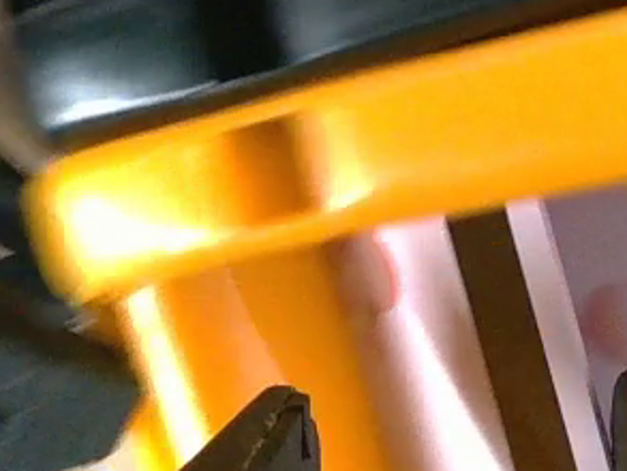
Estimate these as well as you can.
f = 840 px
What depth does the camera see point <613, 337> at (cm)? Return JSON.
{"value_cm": 11.4}

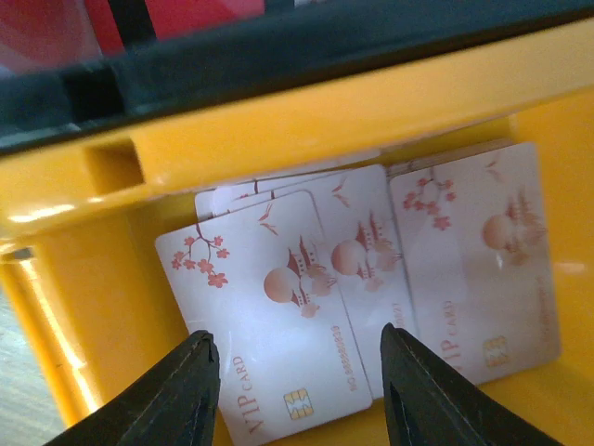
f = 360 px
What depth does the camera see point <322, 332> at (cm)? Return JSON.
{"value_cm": 13.1}

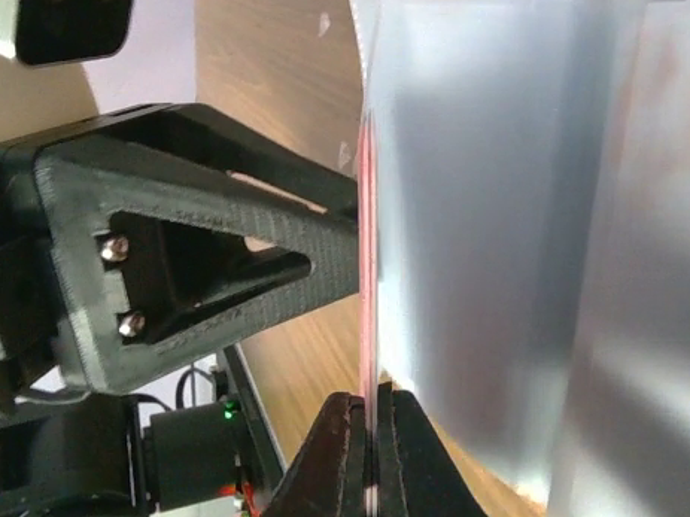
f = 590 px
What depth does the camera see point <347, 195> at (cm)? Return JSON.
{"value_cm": 16.6}

